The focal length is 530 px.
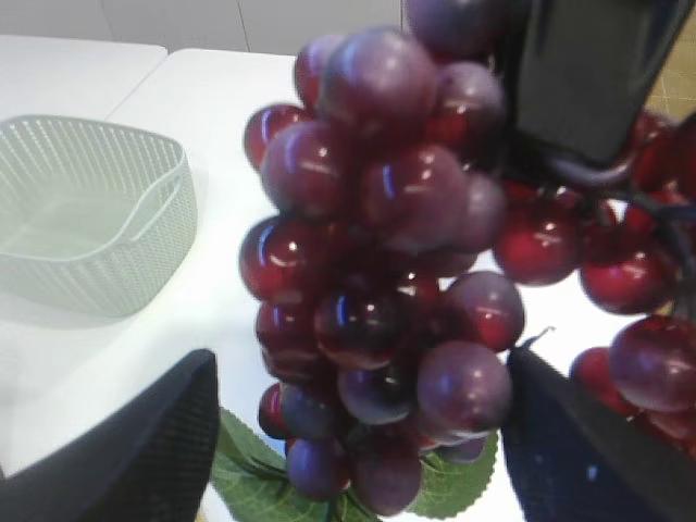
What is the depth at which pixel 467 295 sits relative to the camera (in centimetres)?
10.5

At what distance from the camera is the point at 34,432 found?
38.4 cm

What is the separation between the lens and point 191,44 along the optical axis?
1.400 metres

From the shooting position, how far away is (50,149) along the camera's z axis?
1.703ft

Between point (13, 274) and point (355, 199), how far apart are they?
40.9 cm

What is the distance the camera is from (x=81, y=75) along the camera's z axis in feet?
2.422

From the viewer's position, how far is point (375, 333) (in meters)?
0.092

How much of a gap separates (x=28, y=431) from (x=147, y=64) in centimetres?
52.9

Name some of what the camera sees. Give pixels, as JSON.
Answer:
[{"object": "pale green mesh basket", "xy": [86, 216]}]

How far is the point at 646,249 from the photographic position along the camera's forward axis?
10.5cm

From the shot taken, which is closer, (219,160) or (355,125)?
(355,125)

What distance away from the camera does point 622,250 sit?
107 millimetres

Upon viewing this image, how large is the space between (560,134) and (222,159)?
1.741ft

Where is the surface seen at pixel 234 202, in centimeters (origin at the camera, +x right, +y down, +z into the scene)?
(-11.5, -4.1, 53.9)

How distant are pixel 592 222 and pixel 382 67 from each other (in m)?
0.060

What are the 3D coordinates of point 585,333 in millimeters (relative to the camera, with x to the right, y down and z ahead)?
(181, 69, 411)

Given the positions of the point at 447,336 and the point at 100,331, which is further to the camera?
the point at 100,331
